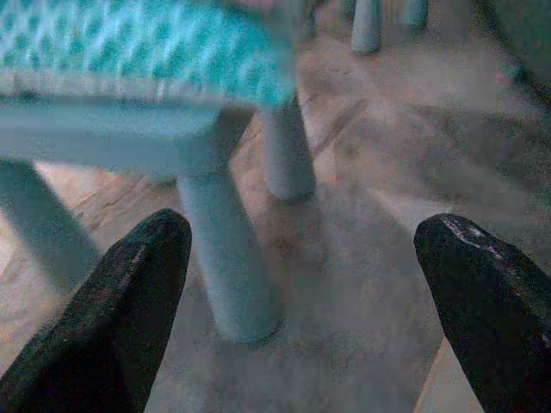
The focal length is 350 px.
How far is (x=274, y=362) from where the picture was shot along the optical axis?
40.5cm

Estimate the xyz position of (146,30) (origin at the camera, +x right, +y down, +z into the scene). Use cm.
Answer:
(-7.4, -10.2, 20.3)

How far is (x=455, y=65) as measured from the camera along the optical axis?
916 mm

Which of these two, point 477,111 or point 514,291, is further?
point 477,111

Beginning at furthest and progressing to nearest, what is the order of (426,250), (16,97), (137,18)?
(16,97), (137,18), (426,250)

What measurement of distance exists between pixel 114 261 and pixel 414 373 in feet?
1.34

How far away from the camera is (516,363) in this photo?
64 mm

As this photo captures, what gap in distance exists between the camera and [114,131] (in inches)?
8.84

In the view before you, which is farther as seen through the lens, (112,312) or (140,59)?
(140,59)

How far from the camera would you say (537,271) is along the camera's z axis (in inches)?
2.64

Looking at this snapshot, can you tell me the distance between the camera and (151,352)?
72 mm

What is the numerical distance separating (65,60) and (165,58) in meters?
0.07

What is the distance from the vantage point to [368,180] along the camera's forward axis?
0.63 m

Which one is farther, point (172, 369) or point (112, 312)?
point (172, 369)

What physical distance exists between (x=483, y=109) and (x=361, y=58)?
37.6 cm

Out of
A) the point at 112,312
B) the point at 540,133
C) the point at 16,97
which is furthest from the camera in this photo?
the point at 540,133

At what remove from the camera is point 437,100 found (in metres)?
0.81

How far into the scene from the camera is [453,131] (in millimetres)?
739

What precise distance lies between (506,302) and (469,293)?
0.01m

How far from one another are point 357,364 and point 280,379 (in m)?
0.09

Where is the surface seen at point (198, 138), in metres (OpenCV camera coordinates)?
(-0.049, -0.043, 0.224)

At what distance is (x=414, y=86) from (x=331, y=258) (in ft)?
1.89

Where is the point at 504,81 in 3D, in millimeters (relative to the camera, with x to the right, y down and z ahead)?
(558, -302, 846)
